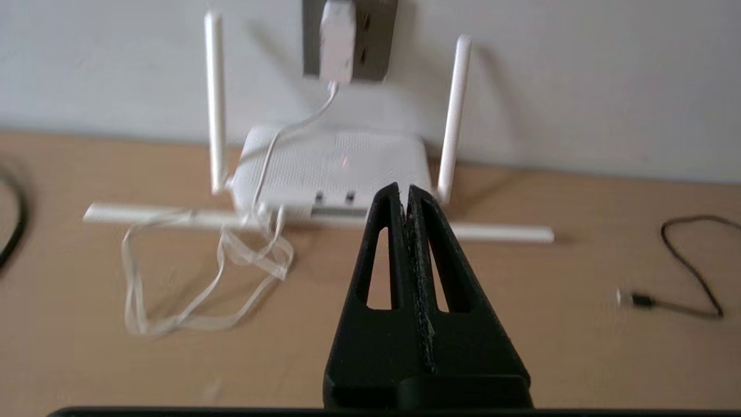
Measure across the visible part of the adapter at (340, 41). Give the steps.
Real size ≈ 3.3 cm
Edges: (320, 41), (354, 42)
Apparent size = √((354 − 320)² + (42 − 41)²) = 34 px
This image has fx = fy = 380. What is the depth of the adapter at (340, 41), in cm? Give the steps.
Depth = focal length × real size / apparent size = 380 × 3.3 / 34 = 36.9 cm
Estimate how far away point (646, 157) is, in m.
0.497
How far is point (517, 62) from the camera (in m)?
0.409
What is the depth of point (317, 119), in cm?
45.8
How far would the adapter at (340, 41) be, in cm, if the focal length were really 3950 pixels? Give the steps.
Depth = focal length × real size / apparent size = 3950 × 3.3 / 34 = 383.4 cm
